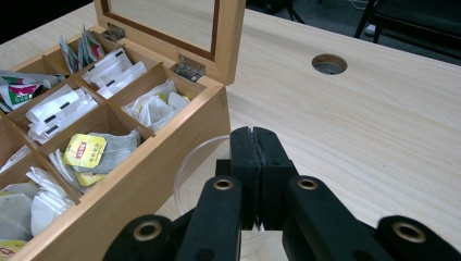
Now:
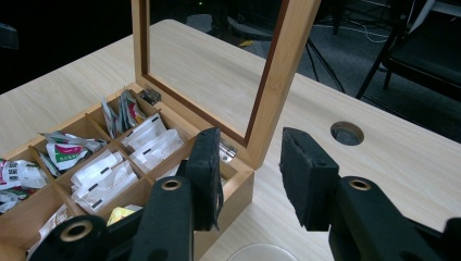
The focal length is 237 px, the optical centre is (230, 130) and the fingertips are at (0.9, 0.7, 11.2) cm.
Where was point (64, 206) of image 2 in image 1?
[25, 146]
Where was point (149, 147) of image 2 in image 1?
[113, 79]
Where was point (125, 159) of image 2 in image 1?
[87, 93]
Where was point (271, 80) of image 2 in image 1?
out of view
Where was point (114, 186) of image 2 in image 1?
[73, 115]
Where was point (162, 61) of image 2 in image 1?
out of view
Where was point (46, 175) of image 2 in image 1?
out of view
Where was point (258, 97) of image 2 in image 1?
out of view
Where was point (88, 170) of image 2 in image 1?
[46, 106]
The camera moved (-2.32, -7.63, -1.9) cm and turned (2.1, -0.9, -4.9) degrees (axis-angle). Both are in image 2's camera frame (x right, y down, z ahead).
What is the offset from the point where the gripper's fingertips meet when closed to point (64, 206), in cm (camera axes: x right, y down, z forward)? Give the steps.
Same point in image 1: (25, 146)
Lens distortion: small
With the camera's turn undone = (25, 146) rotated by (-2.1, 0.9, 4.9) degrees = (30, 137)
Parallax in y = 137 − 206 = -69 px
Pixels from centre = 137 − 130 = 7 px
Depth = (focal length × move down − pixels from centre × move ahead) / parallax = (237 × (-7.63) − 7 × (-1.9)) / (-69) = (-1808.31 − (-13.3)) / (-69) = -1795.01 / (-69) = 26.0 cm
Right of the camera ≈ -18.3 cm
Down from the camera ≈ 8.5 cm
From the fingertips = (right, down, depth) − fingertips = (-18.3, 8.5, 26.0) − (0.9, 0.7, 11.2) = (-19.2, 7.8, 14.8) cm
Between the fingers? no
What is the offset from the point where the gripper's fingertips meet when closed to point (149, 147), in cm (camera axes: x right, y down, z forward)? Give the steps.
Same point in image 1: (113, 79)
Lens distortion: small
With the camera's turn undone = (113, 79) rotated by (-2.1, 0.9, 4.9) degrees = (123, 79)
Parallax in y = 79 − 147 = -68 px
Pixels from centre = 79 − 130 = -51 px
Depth = (focal length × move down − pixels from centre × move ahead) / parallax = (237 × (-7.63) − (-51) × (-1.9)) / (-68) = (-1808.31 − 96.9) / (-68) = -1905.21 / (-68) = 28.0 cm
Right of the camera = (x − centre x) × depth / focal length = (149 − 230) × 28.0 / 237 = -9.6 cm
Down from the camera = (y − centre y) × depth / focal length = (147 − 130) × 28.0 / 237 = 2.0 cm
From the fingertips = (right, down, depth) − fingertips = (-9.6, 2.0, 28.0) − (0.9, 0.7, 11.2) = (-10.5, 1.3, 16.8) cm
Between the fingers? no
